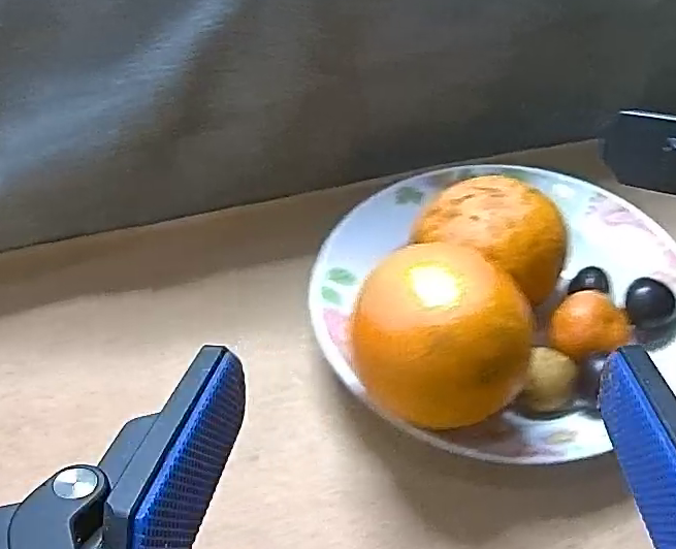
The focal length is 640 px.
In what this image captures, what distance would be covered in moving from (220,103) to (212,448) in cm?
21.0

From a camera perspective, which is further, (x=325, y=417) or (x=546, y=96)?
(x=546, y=96)

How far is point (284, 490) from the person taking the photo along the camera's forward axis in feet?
0.79

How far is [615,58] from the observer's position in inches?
13.40

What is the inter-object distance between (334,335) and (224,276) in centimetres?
8.4

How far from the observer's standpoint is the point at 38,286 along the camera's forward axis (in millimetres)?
313

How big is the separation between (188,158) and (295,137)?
0.05m

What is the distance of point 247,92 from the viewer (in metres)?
0.28

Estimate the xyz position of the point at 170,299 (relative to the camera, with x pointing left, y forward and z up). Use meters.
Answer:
(0.084, 0.310, -0.014)

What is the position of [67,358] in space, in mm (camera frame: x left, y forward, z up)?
(130, 285, -43)

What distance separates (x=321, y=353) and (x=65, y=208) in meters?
0.14

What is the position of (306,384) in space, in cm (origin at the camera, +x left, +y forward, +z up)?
(1.5, 27.7, -4.8)

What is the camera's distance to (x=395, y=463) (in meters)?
0.25

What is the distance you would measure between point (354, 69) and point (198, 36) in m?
0.08

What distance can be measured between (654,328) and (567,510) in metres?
0.09

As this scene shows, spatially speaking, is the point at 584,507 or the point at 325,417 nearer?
the point at 584,507

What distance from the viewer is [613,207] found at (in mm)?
310

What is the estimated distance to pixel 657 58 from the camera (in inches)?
13.72

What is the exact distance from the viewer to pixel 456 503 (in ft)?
0.77

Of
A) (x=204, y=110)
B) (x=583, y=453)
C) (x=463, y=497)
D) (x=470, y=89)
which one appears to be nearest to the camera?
(x=583, y=453)

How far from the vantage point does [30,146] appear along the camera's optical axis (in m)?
0.27

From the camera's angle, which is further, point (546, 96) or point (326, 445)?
point (546, 96)

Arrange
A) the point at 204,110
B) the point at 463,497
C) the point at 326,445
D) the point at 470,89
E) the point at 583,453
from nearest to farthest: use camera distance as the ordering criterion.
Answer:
the point at 583,453 → the point at 463,497 → the point at 326,445 → the point at 204,110 → the point at 470,89
